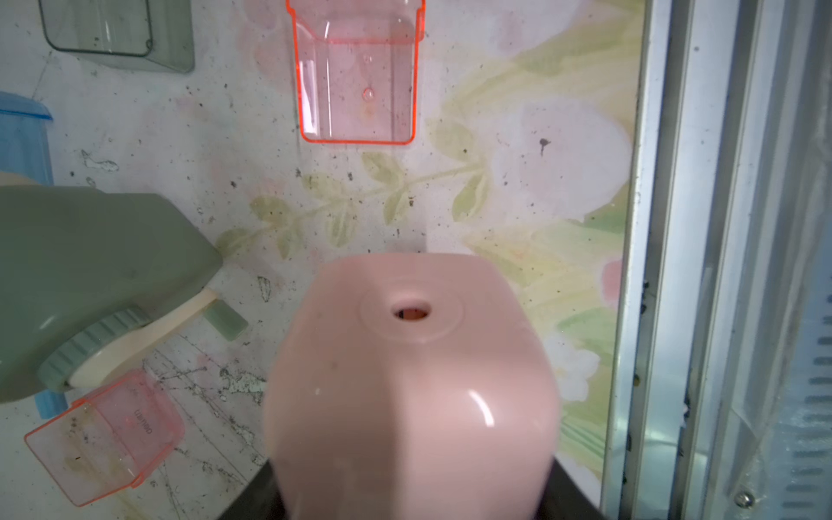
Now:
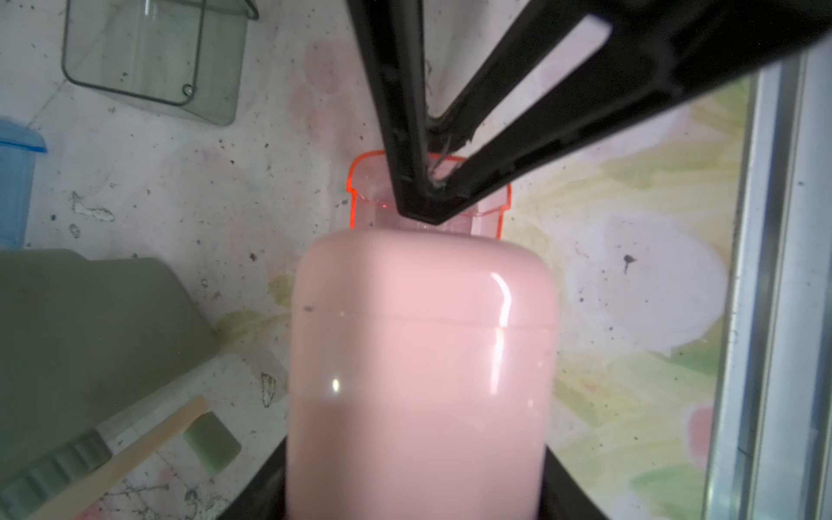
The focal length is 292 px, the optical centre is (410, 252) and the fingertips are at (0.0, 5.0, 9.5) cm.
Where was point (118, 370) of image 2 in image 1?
[144, 263]
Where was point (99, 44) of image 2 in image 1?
[69, 14]
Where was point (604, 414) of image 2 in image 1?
[531, 276]
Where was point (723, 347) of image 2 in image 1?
[629, 208]
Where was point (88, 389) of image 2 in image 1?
[126, 272]
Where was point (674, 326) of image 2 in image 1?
[587, 196]
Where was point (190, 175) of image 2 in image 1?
[169, 121]
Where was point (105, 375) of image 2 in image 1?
[136, 265]
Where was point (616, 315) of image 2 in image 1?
[536, 192]
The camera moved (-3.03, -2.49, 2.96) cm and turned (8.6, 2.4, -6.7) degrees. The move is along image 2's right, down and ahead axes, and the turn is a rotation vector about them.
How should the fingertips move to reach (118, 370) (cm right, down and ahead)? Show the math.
Same point in image 1: (144, 263)
Lens distortion: small
With the camera's turn undone = (144, 263) rotated by (-8.6, -2.4, 6.7) degrees = (116, 275)
Parallax in y = 275 − 370 = -95 px
Pixels from centre = 275 − 252 = 23 px
Depth = (focal length × move down − pixels from centre × move ahead) / parallax = (292 × (-2.49) − 23 × 2.96) / (-95) = (-727.08 − 68.08) / (-95) = -795.16 / (-95) = 8.4 cm
Right of the camera ≈ -8.4 cm
Down from the camera ≈ 3.2 cm
Offset = (right, down, depth) − fingertips = (-8.4, 3.2, 8.4) − (0.0, 5.0, 9.5) = (-8.4, -1.8, -1.1) cm
Between the fingers? no
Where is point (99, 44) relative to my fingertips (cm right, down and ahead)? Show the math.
Same point in image 1: (69, 14)
Lens distortion: small
With the camera's turn undone = (69, 14) rotated by (-8.6, -2.4, 6.7) degrees = (106, 36)
Parallax in y = 36 − 44 = -8 px, too small to triangulate
Estimated depth ≈ 13.1 cm
Right of the camera ≈ -14.0 cm
Down from the camera ≈ -8.8 cm
Offset = (right, down, depth) − fingertips = (-14.0, -8.8, 13.1) − (0.0, 5.0, 9.5) = (-14.0, -13.8, 3.6) cm
Between the fingers? no
